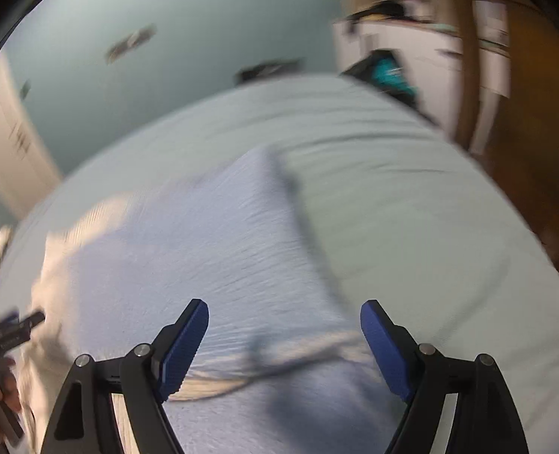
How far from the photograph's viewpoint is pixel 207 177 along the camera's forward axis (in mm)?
320

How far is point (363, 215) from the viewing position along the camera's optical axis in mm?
228

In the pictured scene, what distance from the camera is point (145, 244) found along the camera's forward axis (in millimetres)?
252

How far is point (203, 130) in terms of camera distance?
0.442 meters

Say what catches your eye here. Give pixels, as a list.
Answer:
- wooden chair (508, 118)

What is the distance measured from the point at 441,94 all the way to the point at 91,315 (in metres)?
1.228

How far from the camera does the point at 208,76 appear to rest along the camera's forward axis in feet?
4.124

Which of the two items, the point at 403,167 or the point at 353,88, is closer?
the point at 403,167

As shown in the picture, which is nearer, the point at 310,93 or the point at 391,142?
the point at 391,142

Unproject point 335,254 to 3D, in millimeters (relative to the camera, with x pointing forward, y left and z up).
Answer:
(204, -51, -25)

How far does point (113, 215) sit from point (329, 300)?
0.351 m

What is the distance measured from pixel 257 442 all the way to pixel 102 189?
1.717 feet

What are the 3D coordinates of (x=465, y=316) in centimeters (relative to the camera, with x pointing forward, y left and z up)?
(13.8, -15.7, -7.2)

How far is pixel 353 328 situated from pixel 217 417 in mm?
125

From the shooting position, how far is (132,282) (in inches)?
8.50

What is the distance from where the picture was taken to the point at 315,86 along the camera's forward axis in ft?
1.745

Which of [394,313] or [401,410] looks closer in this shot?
[401,410]

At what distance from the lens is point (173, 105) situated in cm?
132.1
